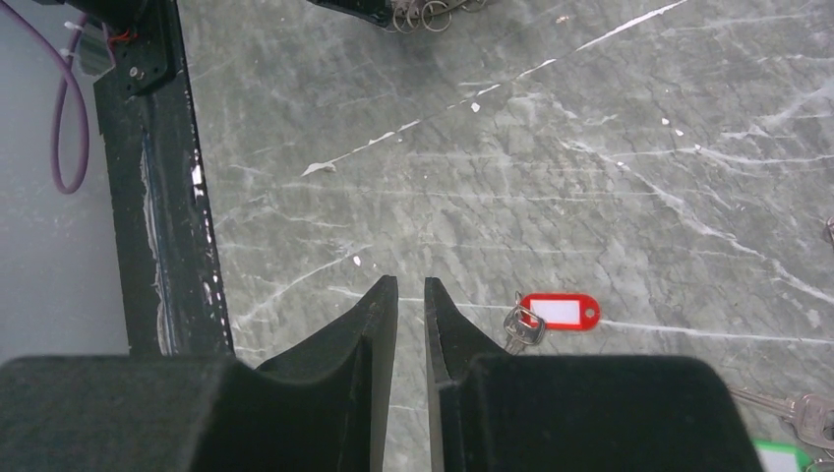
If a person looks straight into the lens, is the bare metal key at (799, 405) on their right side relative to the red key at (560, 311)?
no
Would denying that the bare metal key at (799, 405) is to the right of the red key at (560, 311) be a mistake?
yes
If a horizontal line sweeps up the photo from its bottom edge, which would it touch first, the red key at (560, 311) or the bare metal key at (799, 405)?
the bare metal key
